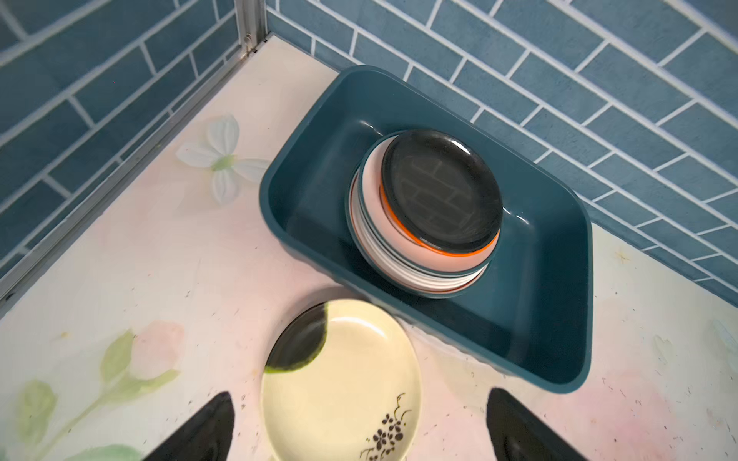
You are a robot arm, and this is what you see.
> Against the dark teal plastic bin @ <519, 320>, is the cream round plate @ <342, 372> positioned right or left in this shot?
left
> Compared with 24 centimeters, is the dark teal plastic bin @ <519, 320> wider? Reply YES or NO.
YES
